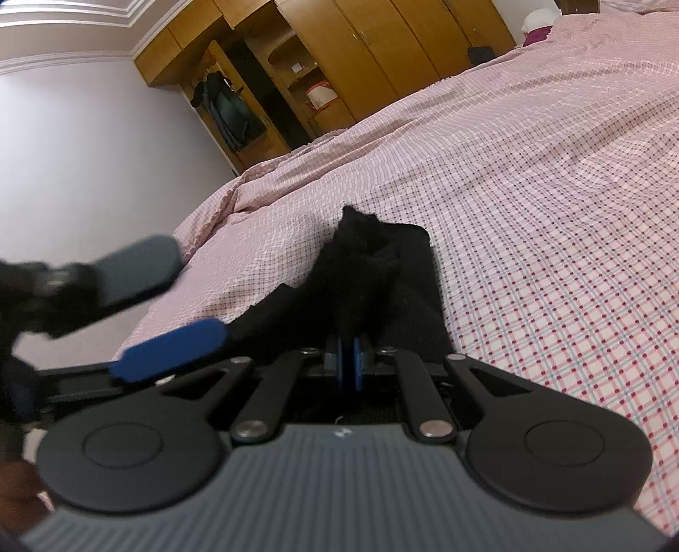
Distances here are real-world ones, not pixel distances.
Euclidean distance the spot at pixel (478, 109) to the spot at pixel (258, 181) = 27 in.
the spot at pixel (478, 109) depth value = 20 in.
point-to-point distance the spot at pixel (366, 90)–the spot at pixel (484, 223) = 97 in.
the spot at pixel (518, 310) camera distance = 6 in.
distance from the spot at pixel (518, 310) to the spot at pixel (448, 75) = 102 in.
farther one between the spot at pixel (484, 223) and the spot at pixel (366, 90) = The spot at pixel (366, 90).
